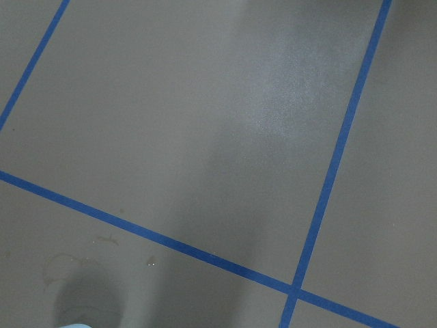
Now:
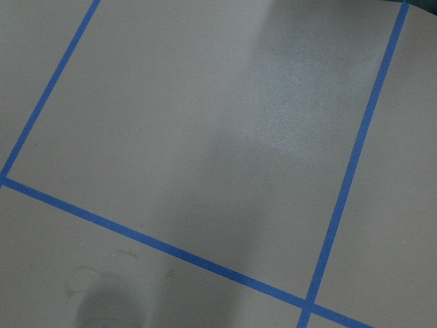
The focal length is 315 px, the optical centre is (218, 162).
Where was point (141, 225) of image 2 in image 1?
[121, 211]
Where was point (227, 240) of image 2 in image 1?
[210, 225]
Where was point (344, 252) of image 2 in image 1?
[332, 235]
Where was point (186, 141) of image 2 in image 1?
[167, 123]
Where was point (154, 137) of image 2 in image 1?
[134, 119]
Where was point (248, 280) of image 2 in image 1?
[231, 265]
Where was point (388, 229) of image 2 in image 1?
[378, 210]
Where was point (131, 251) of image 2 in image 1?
[110, 237]
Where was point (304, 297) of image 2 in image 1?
[290, 283]
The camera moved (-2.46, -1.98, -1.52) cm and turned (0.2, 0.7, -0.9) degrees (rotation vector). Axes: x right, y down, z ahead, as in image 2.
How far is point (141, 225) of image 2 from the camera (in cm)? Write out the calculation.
Match in image 1: (121, 211)
Lens distortion: small
With the camera's turn undone = (121, 211) rotated by (-0.2, -0.7, 0.9) degrees = (116, 211)
Shift in x = 116 - 141 = -25 px
Pixels from centre = 116 - 218 = -102 px
Depth = (focal length × move right - pixels from centre × move ahead) / shift = (315 × (-2.46) - (-102) × (-1.52)) / (-25) = (-774.9 - 155.04) / (-25) = -929.94 / (-25) = 37.2 cm
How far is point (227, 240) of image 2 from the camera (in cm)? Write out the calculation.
Match in image 1: (210, 225)
Lens distortion: small
With the camera's turn undone = (210, 225) rotated by (-0.2, -0.7, 0.9) degrees = (205, 226)
Shift in x = 205 - 227 = -22 px
Pixels from centre = 205 - 218 = -13 px
Depth = (focal length × move right - pixels from centre × move ahead) / shift = (315 × (-2.46) - (-13) × (-1.52)) / (-22) = (-774.9 - 19.76) / (-22) = -794.66 / (-22) = 36.1 cm
